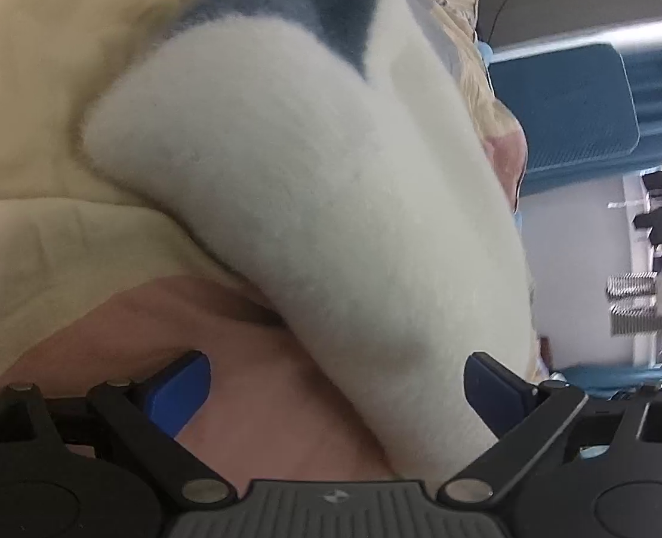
What's the range from the camera to the spot at (532, 509), in millimeters? Approximately 55 mm
Give the range difference of the spot at (160, 136) relative to the spot at (630, 422). Answer in millimeters. Approximately 46 mm
How far does the spot at (163, 488) lie from the point of view of this shot, in millimeters? Approximately 62 mm
